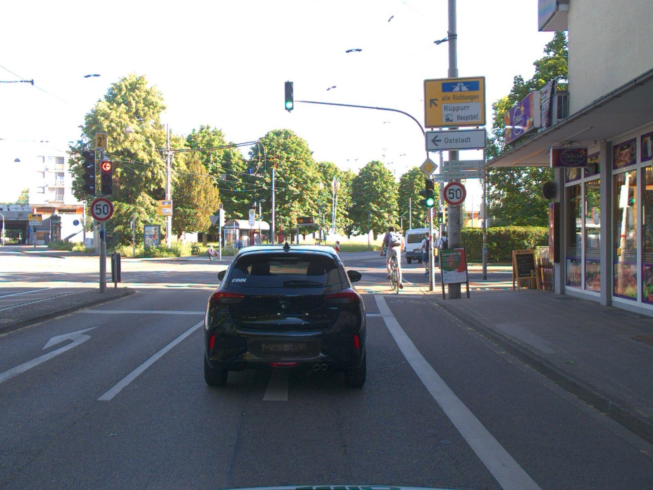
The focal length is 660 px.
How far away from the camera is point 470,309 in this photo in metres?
13.5

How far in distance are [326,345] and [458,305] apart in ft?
28.1

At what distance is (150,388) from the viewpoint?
6.72m

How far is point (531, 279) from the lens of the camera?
63.4 ft

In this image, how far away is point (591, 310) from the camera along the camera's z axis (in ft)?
40.9

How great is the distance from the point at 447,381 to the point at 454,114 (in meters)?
10.9

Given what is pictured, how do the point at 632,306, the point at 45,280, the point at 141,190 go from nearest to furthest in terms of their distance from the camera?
the point at 632,306, the point at 45,280, the point at 141,190

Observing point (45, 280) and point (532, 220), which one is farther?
point (532, 220)

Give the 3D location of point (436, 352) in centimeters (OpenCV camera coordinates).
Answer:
(150, 139, 899)

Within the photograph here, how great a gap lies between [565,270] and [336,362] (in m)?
11.4

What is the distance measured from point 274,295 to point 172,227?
50.1 metres

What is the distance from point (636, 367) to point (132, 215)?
2149 inches

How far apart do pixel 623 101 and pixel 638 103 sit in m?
0.32

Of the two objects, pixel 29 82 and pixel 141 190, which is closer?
pixel 29 82

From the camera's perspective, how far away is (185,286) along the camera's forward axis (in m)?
20.9

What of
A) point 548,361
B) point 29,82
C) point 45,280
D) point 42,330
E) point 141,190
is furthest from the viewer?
point 141,190

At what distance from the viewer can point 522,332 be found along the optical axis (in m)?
10.0

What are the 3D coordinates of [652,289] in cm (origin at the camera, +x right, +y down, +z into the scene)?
(563, 73, 1151)

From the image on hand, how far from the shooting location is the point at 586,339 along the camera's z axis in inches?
359

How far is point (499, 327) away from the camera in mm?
10720

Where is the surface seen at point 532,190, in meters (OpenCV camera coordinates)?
(11.62, -2.90, 37.38)

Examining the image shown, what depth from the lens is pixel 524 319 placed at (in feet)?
37.6

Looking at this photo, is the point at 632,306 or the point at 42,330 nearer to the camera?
the point at 42,330
